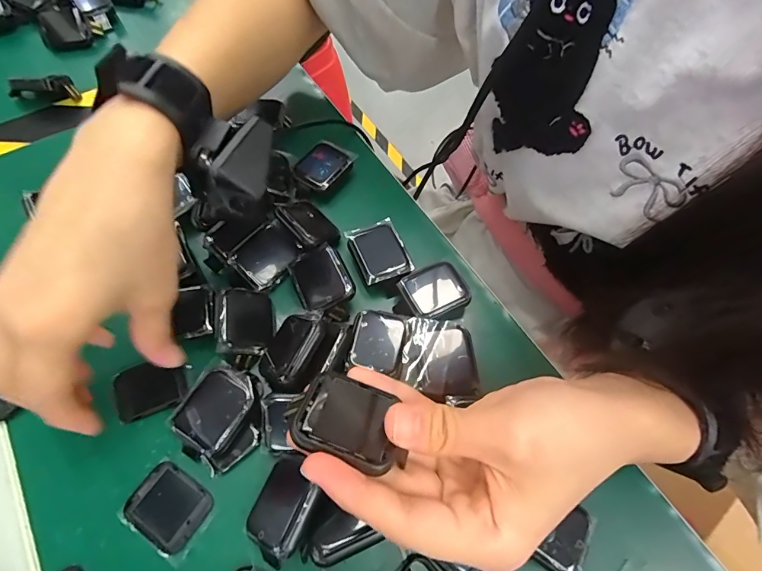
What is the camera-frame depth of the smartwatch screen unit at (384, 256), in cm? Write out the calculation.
Opposite edges: (367, 227), (391, 278)
Physical size across the view ≈ 4.0 cm
Size in the image = √((391 - 367)² + (278 - 227)²) = 56 px
Focal length ≈ 410 px
Depth = focal length × physical size / size in the image = 410 × 4.0 / 56 = 29.3 cm
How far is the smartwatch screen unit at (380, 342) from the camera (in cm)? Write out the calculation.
Opposite edges: (382, 311), (370, 369)
Physical size across the view ≈ 3.6 cm
Size in the image = √((382 - 370)² + (369 - 311)²) = 59 px
Depth = focal length × physical size / size in the image = 410 × 3.6 / 59 = 25.0 cm
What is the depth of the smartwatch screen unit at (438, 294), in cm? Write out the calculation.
Opposite edges: (408, 307), (463, 281)
Physical size across the view ≈ 4.2 cm
Size in the image = √((463 - 408)² + (307 - 281)²) = 61 px
Depth = focal length × physical size / size in the image = 410 × 4.2 / 61 = 28.2 cm
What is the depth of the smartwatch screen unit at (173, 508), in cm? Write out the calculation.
Opposite edges: (193, 478), (144, 537)
Physical size across the view ≈ 4.1 cm
Size in the image = √((193 - 144)² + (537 - 478)²) = 77 px
Depth = focal length × physical size / size in the image = 410 × 4.1 / 77 = 21.8 cm
